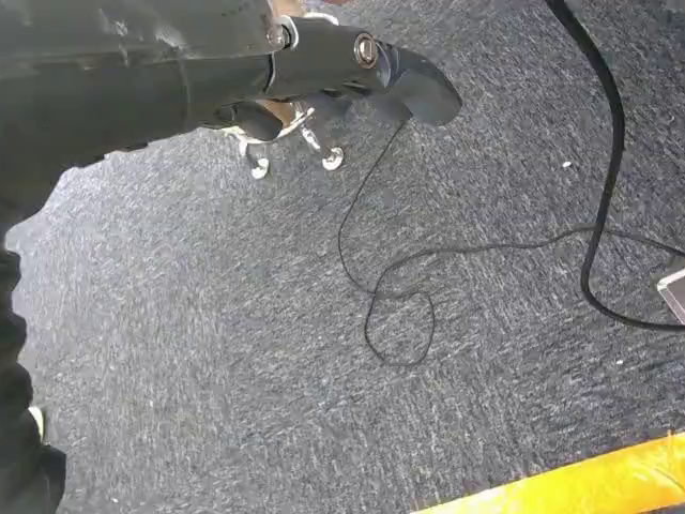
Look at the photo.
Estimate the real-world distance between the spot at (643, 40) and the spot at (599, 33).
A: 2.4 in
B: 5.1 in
A

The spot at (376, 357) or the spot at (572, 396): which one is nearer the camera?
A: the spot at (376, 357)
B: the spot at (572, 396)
B

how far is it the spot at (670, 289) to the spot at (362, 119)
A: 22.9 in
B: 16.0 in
A

